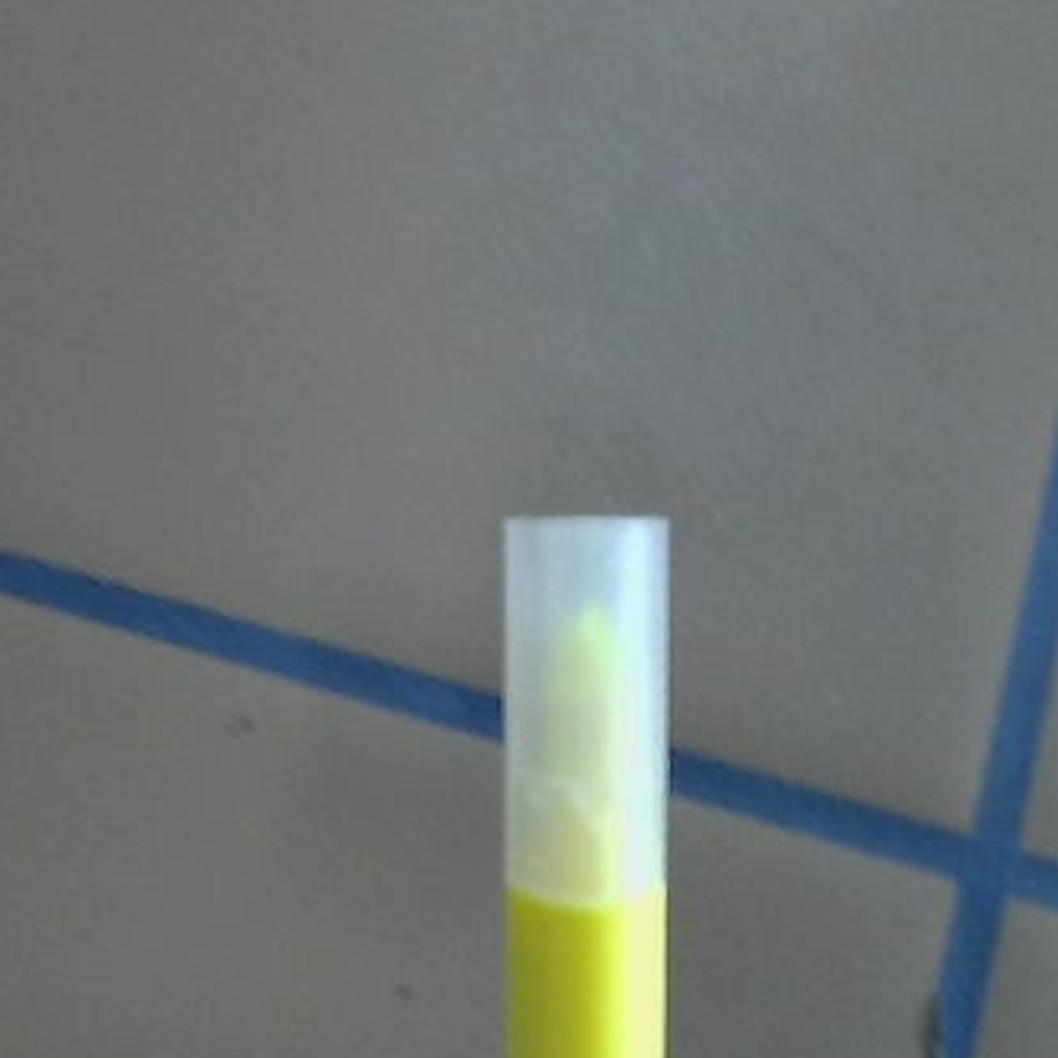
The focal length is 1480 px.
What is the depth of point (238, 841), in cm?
31.4
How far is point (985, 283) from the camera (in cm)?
34.1
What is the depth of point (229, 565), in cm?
32.8
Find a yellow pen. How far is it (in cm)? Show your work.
Pixel: (585, 578)
Edge pixels: (509, 964), (663, 965)
Span in pixels = √((663 - 509)² + (965 - 964)²) = 154 px
Physical span ≈ 1.3 cm
Distance from the camera = focal length × physical span / span in pixels = 1480 × 1.3 / 154 = 12.5 cm
